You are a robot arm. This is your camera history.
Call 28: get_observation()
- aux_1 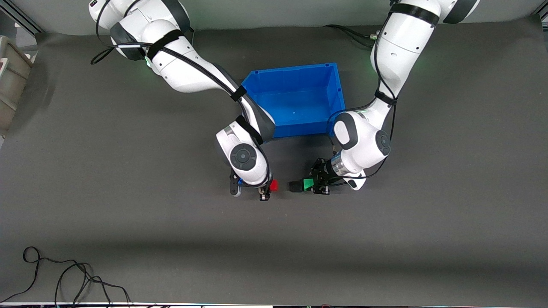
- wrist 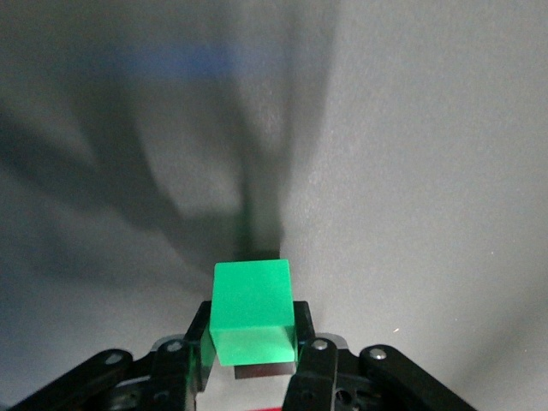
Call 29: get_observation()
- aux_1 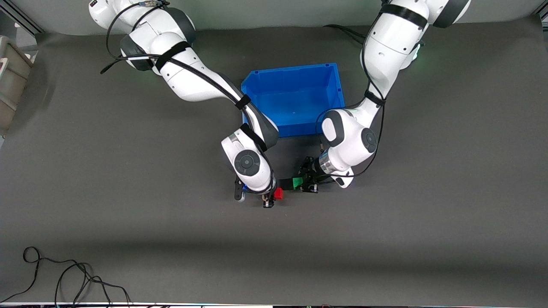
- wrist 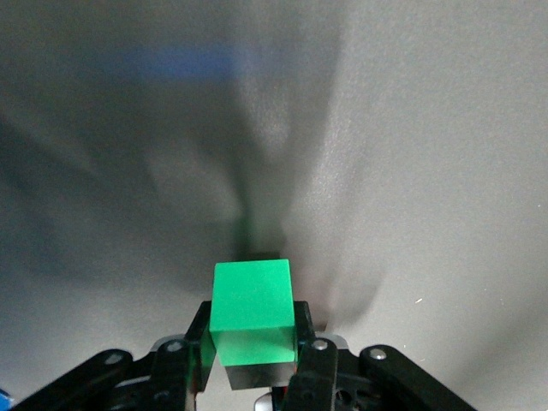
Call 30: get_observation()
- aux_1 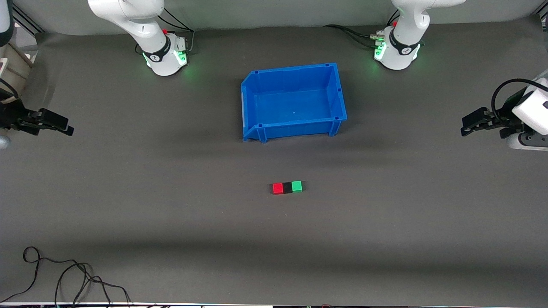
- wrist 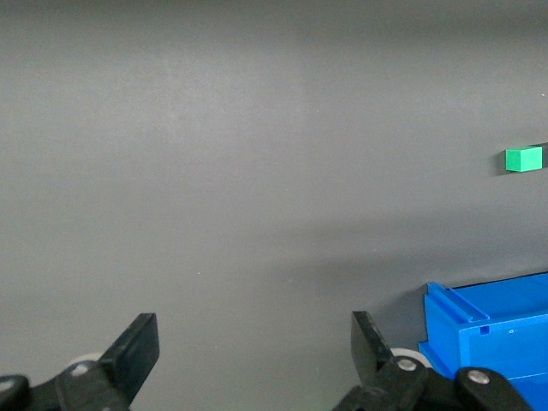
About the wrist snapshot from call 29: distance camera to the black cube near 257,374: 155 millimeters.
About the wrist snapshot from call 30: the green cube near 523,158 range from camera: 529 millimeters.
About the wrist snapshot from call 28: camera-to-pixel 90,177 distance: 133 millimeters.
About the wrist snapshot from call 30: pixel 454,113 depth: 542 millimeters.
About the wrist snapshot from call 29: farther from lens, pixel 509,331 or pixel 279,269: Pixel 509,331.
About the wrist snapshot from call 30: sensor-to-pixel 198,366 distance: 610 millimeters.
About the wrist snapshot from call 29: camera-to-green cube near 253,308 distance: 133 millimeters.
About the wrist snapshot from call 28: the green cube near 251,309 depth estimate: 133 millimeters.
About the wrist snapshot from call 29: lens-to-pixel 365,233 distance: 170 millimeters.
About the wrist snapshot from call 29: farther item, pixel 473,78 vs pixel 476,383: Pixel 476,383.
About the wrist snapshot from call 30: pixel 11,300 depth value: 579 millimeters.
